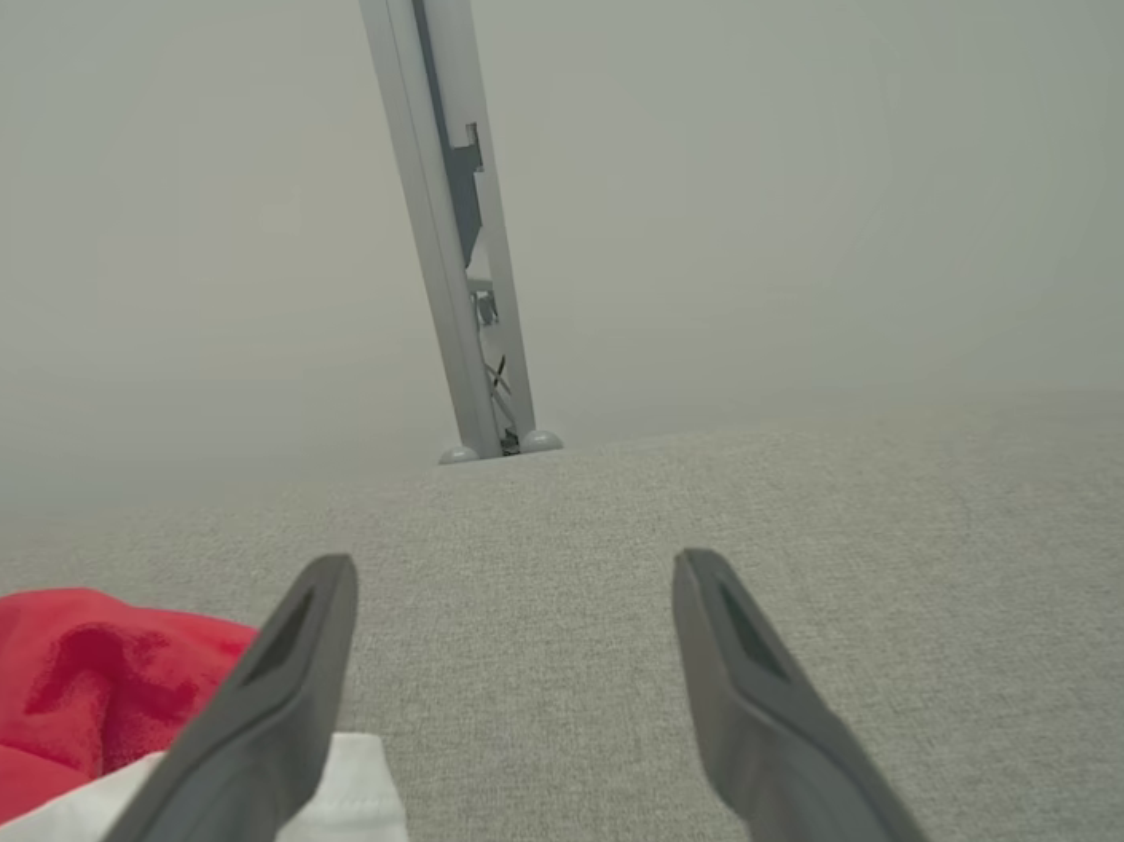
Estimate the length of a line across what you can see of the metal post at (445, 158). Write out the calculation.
Actual size: about 7.6 cm
Edges: (398, 168), (495, 149)
Apparent size = sqrt((495 - 398)^2 + (168 - 149)^2) = 99 px
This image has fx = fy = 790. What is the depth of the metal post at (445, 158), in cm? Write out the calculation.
Distance from the camera = focal length * actual size / apparent size = 790 * 7.6 / 99 = 60.6 cm
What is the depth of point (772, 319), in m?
0.66
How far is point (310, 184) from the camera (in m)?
0.61
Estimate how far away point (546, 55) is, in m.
0.57
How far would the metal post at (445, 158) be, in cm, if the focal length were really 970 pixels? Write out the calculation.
Distance from the camera = focal length * actual size / apparent size = 970 * 7.6 / 99 = 74.5 cm
